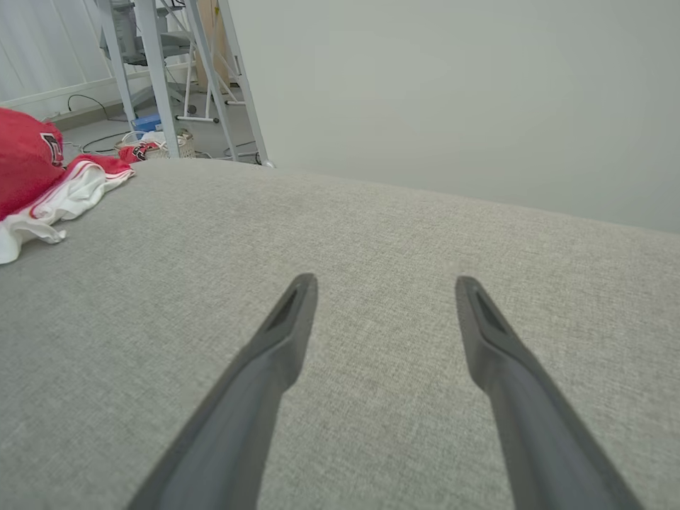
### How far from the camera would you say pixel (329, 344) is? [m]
Around 0.177m

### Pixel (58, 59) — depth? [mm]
Around 2589mm

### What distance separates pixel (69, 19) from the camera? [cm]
Around 254.1cm

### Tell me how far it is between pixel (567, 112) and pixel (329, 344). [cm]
Around 43.1cm

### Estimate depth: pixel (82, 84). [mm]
Around 2705mm

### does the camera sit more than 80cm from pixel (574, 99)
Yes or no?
No

